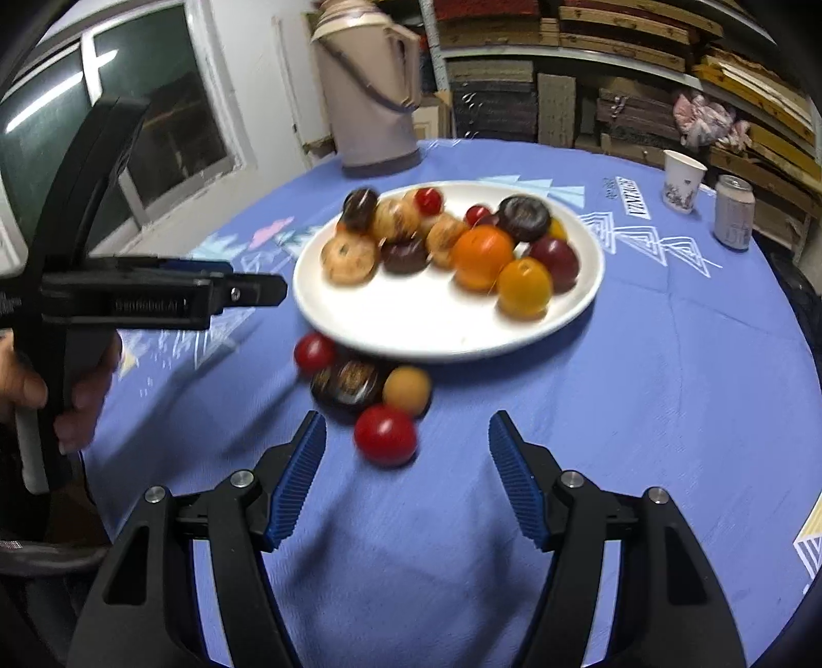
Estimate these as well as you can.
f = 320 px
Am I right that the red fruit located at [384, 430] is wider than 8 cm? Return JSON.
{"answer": false}

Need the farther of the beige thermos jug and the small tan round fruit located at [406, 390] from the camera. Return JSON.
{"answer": "beige thermos jug"}

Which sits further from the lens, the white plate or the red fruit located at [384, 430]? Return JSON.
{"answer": "white plate"}

